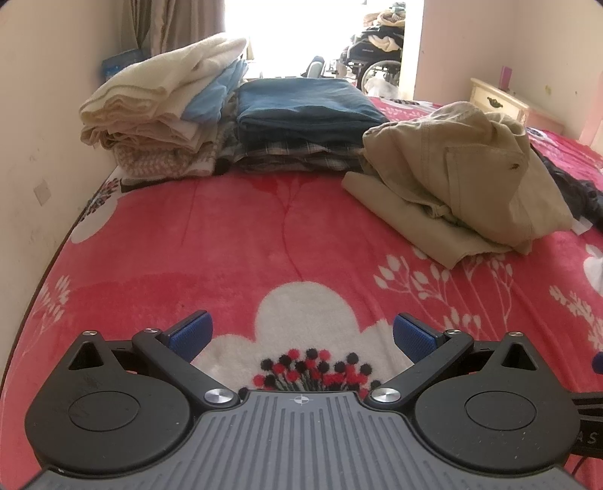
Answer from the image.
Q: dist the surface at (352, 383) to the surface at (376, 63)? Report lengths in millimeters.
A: About 2184 millimeters.
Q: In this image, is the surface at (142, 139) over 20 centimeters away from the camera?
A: Yes.
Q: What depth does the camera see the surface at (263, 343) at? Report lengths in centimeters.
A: About 24.1 centimeters.
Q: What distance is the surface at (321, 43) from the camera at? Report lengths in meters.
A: About 1.882 meters.
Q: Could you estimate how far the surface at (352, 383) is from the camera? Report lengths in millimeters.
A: About 214 millimeters.
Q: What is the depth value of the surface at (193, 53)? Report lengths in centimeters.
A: About 31.8 centimeters.
